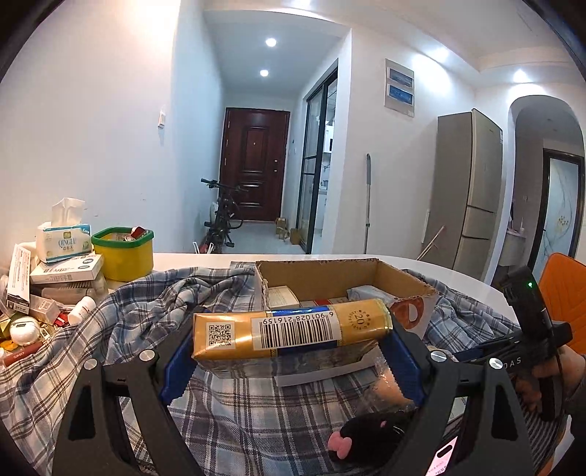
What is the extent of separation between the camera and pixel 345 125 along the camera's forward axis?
151.2 cm

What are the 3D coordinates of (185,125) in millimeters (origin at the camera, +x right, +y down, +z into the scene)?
(-881, -1000, 1495)

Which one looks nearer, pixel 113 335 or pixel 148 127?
pixel 113 335

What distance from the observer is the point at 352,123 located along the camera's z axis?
147.2 centimetres

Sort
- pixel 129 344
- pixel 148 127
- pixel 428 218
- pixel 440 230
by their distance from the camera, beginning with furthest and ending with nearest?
pixel 428 218 > pixel 440 230 > pixel 148 127 > pixel 129 344

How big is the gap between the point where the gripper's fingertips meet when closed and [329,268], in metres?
0.21

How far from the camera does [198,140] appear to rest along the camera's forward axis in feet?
6.64

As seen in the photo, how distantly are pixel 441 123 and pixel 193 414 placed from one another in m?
2.36

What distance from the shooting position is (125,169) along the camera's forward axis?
2.501 ft

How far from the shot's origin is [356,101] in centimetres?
141.7

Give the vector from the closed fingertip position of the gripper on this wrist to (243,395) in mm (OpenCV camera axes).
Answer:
(-51, 119, 63)

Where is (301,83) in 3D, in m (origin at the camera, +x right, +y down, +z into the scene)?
(0.133, -2.557, 2.838)

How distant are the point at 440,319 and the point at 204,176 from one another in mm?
2809

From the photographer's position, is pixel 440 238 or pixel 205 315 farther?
pixel 440 238

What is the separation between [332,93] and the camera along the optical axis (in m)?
2.18

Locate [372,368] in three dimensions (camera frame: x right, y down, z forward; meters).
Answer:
(0.100, 0.153, 0.242)

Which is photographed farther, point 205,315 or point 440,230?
point 440,230

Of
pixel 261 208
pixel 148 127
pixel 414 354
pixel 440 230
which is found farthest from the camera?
pixel 261 208

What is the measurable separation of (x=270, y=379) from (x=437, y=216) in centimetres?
203.7

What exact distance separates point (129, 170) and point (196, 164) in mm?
1433

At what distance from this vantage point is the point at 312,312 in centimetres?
9.0

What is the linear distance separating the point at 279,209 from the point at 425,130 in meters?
3.07

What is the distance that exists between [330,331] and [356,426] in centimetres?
12.0

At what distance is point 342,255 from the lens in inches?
26.36

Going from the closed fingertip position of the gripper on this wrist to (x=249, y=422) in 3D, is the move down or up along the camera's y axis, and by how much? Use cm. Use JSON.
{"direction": "down", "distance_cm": 13.1}

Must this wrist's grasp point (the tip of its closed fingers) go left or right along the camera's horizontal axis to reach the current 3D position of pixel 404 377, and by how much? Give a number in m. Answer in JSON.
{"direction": "right", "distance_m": 0.044}

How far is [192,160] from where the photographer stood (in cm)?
191.0
